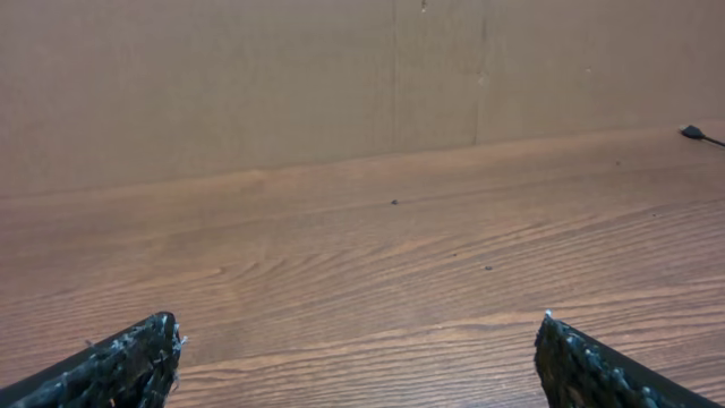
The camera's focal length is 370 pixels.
Prompt: If I'm looking through this camera, how far away is the surface at <87, 190>? [meters] No need to be exact. Return JSON.
Response: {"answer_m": 0.58}

Prompt: Next: the surface at <656, 334> or the surface at <69, 65>, which is closer to the camera? Return JSON.
Response: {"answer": "surface at <656, 334>"}

Prompt: Say which is nearer to the lens: the surface at <185, 333> or the surface at <654, 231>. Return JSON.
Response: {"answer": "surface at <185, 333>"}

Prompt: Is the surface at <391, 42> less than 0.2 m from the camera? Return JSON.
Response: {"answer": false}

Prompt: If I'm looking through this camera, how far away is the surface at <331, 193>? [meters] No need to be exact. Return JSON.
Response: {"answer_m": 0.52}

